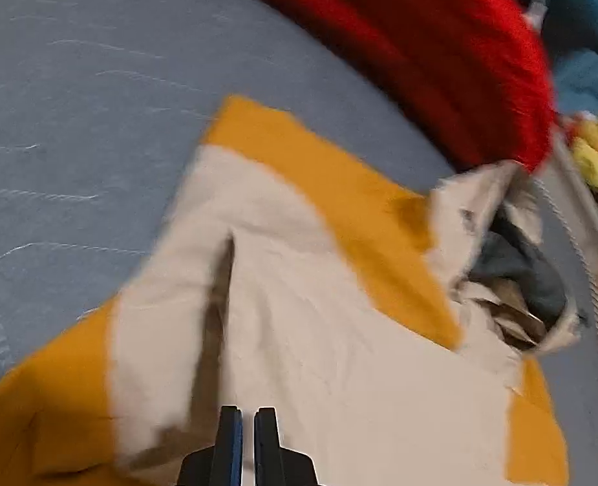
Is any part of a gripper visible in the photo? Yes, the tips of a gripper are visible at the bottom edge.
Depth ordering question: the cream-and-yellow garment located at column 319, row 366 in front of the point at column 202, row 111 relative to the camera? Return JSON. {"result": true}
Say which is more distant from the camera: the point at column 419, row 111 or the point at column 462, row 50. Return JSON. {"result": "point at column 419, row 111"}
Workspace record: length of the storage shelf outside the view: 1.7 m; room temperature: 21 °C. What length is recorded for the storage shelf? 1.7 m
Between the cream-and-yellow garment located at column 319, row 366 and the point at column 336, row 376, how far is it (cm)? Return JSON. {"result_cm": 1.6}
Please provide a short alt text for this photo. A cream and orange-yellow cloth item lies rumpled on a grey surface beneath a dark gripper, with something red behind it.
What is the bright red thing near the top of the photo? It appears to be a piece of red fabric or a soft red item, only part of which is in view.
